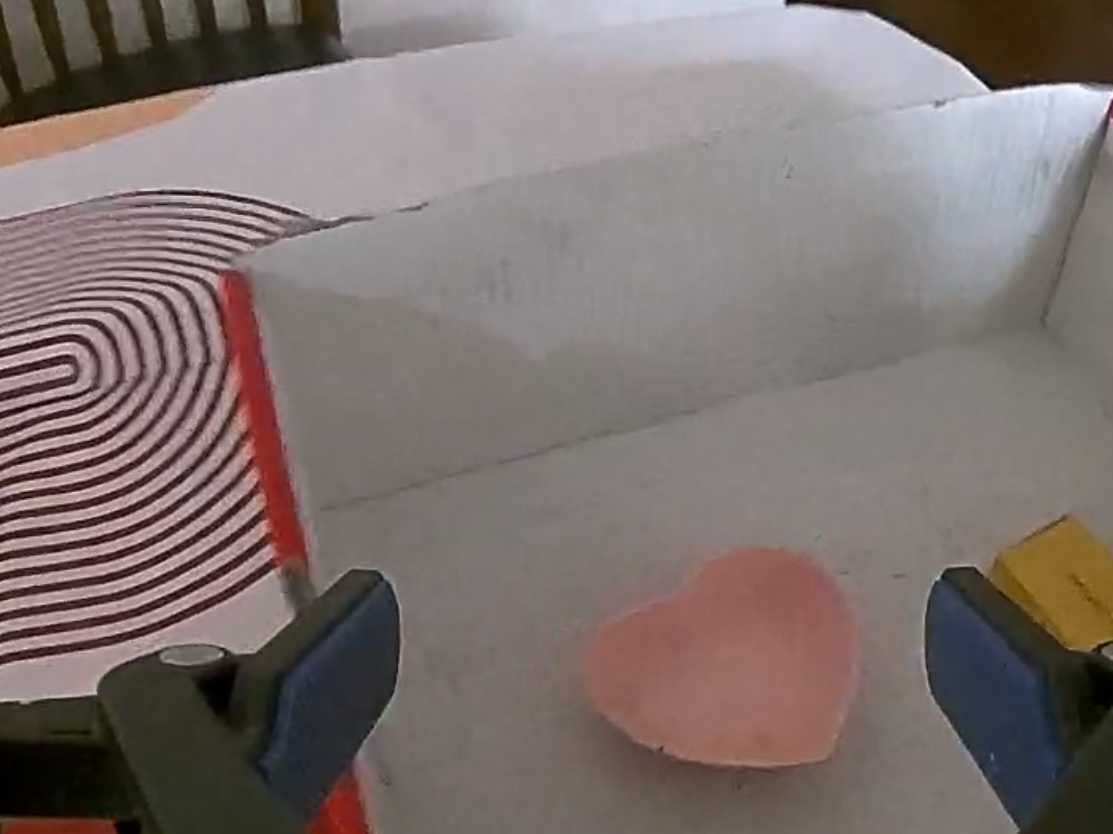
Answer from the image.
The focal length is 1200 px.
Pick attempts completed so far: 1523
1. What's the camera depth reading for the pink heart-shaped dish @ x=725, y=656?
Roughly 30.7 centimetres.
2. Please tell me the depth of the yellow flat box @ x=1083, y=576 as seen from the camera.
Roughly 31.6 centimetres.
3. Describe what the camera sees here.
A gripper with two blue-padded fingers is held over an open, pale box with red along one edge. Inside are a pink heart-shaped dish and a yellow block-like object. Around the box is a light surface with a pattern of dark curved lines, and dark slats show in the background.
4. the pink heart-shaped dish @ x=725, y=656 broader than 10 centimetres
No.
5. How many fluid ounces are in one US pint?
16 US fluid ounces
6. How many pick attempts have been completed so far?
1523 pick attempts have been completed so far.
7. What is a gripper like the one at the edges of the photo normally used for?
Grasping and moving objects
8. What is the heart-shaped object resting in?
It is resting in the open white box.
